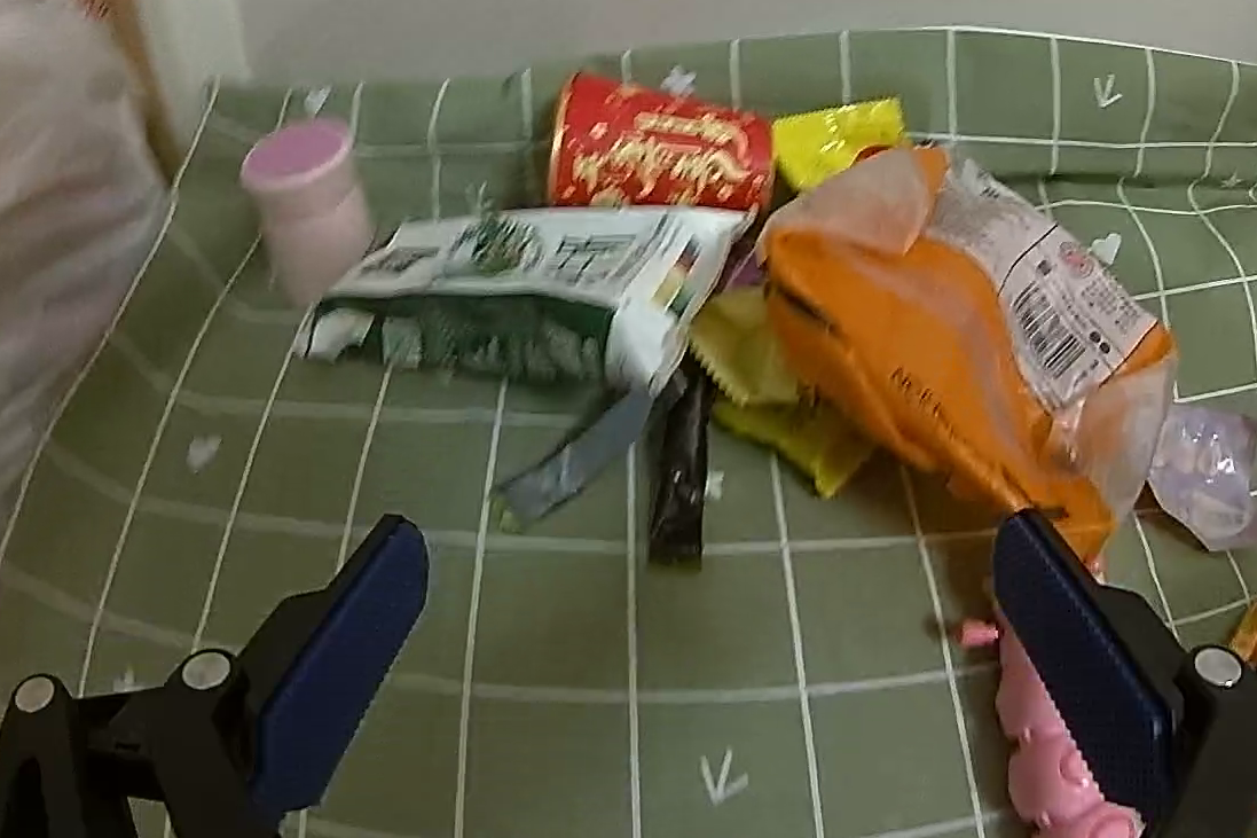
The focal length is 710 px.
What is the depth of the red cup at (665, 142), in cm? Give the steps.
Real size ≈ 8.3 cm
Endpoints: (551, 138), (772, 147)
Size in pixels = √((772 − 551)² + (147 − 138)²) = 221 px
Depth = focal length × real size ÷ size in pixels = 710 × 8.3 ÷ 221 = 26.7 cm
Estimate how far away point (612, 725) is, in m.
0.174
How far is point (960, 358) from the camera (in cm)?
19.3
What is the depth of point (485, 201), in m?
0.311
